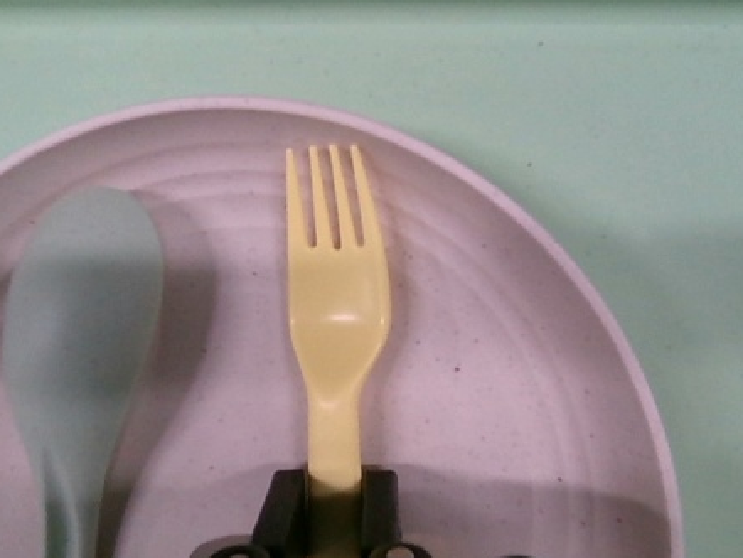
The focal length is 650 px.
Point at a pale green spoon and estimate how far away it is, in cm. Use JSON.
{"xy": [80, 336], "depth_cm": 14.7}
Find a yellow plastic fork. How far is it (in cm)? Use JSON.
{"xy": [334, 294], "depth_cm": 15.1}
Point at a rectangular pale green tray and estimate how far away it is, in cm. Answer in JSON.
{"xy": [713, 130], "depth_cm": 15.9}
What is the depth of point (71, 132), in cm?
14.4
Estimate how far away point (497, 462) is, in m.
0.16
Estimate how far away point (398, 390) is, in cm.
16.3
